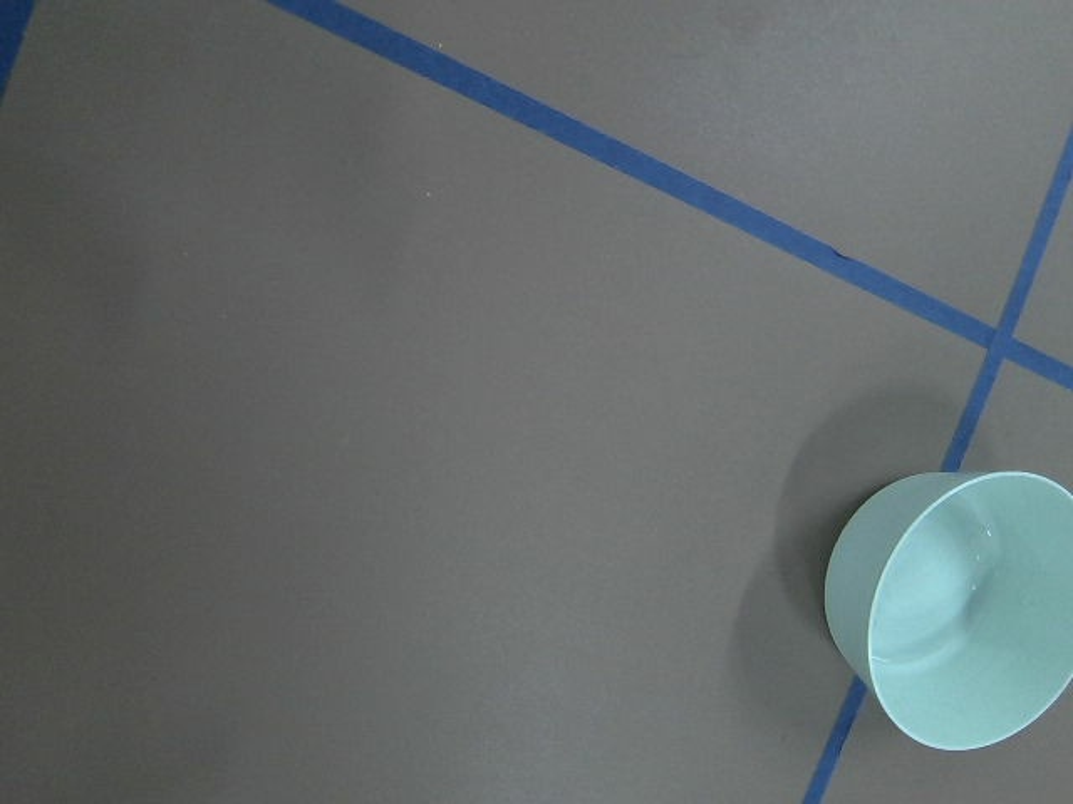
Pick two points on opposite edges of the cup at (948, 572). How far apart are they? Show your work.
Physical size ≈ 11.5 cm
Endpoints: (948, 473), (948, 749)
Size in pixels = 749 - 473 = 276 px
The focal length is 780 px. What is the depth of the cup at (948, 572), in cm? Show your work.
Depth = focal length * physical size / size in pixels = 780 * 11.5 / 276 = 32.5 cm
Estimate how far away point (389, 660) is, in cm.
29.8
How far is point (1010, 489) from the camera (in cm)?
32.6
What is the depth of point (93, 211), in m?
0.250
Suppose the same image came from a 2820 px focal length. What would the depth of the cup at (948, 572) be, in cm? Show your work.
Depth = focal length * physical size / size in pixels = 2820 * 11.5 / 276 = 117.5 cm
